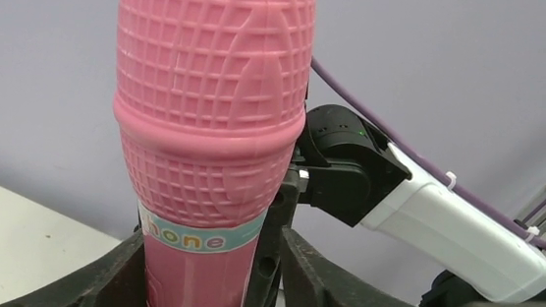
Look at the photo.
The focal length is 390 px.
the pink microphone distance to camera (inches)	3.0
